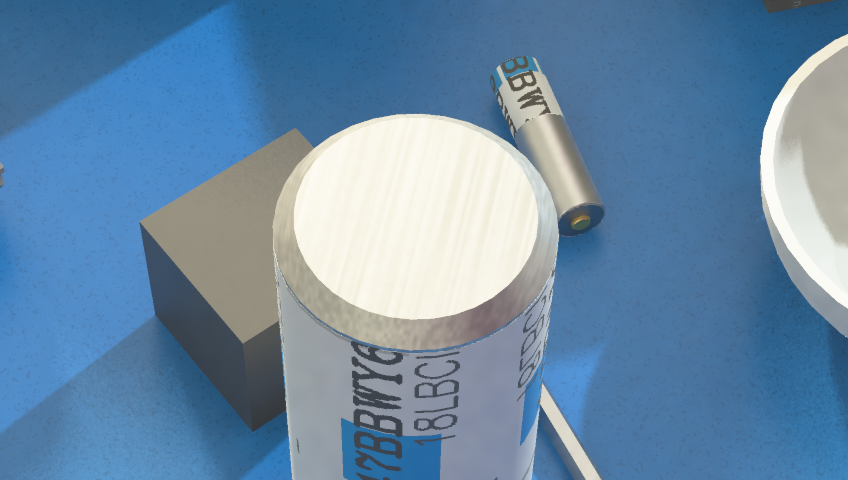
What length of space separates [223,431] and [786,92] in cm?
16.1

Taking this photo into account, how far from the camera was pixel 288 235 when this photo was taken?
40.0 centimetres

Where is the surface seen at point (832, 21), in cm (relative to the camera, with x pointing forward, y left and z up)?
(60.2, -11.3, 6.0)

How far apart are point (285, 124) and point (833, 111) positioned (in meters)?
0.143

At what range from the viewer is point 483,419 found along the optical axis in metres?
0.418

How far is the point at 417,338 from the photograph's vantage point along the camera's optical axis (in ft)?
1.278

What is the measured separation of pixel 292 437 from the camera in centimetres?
45.3

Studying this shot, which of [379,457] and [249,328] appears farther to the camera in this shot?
[249,328]

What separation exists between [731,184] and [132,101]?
16.0cm

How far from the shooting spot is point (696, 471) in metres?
0.523

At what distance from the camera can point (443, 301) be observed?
1.283 ft

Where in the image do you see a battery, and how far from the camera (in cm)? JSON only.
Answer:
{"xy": [547, 143], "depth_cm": 56.0}

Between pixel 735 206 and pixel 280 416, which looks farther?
pixel 735 206

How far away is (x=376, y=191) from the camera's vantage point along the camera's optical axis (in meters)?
0.404

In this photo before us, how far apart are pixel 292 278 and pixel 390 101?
193mm

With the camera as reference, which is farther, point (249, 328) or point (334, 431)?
point (249, 328)

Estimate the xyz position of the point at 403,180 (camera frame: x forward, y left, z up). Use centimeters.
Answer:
(40.6, 0.4, 1.1)

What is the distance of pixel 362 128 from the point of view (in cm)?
41.2
